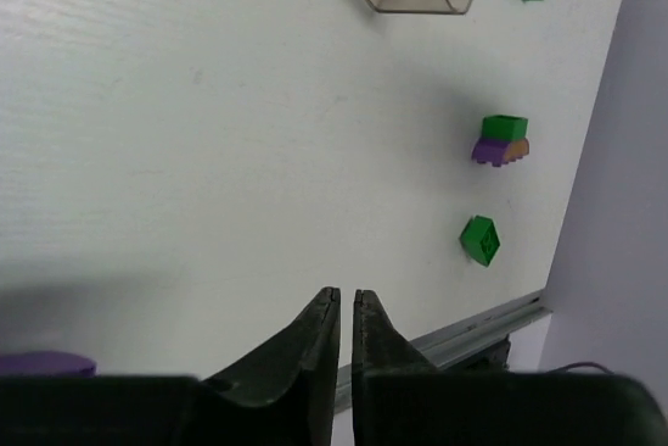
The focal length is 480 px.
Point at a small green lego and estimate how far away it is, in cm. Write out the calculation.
Pixel: (480, 241)
Endpoints: (471, 257), (491, 220)
Size in pixels = sqrt((491 - 471)^2 + (257 - 220)^2) = 42 px
Actual size ≈ 4.6 cm
Distance from the camera = focal length * actual size / size in pixels = 480 * 4.6 / 42 = 52.6 cm
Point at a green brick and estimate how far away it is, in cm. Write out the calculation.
Pixel: (507, 128)
Endpoints: (482, 125), (526, 130)
Size in pixels = sqrt((526 - 482)^2 + (130 - 125)^2) = 44 px
Actual size ≈ 4.2 cm
Distance from the camera = focal length * actual size / size in pixels = 480 * 4.2 / 44 = 45.8 cm
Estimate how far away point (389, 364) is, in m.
0.09
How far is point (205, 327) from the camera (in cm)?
27.8
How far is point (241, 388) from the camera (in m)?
0.07
